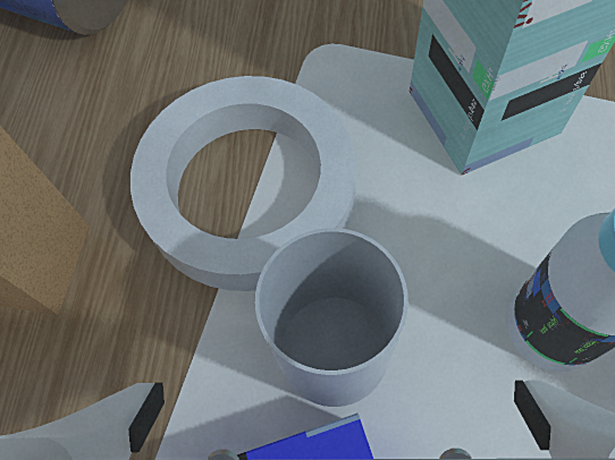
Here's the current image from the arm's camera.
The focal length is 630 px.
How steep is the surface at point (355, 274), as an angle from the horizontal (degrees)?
89

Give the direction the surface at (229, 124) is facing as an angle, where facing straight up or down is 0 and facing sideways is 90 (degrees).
90

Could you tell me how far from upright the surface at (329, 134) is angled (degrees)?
90

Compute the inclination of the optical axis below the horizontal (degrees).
66

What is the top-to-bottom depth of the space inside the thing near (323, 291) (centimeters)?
7.6

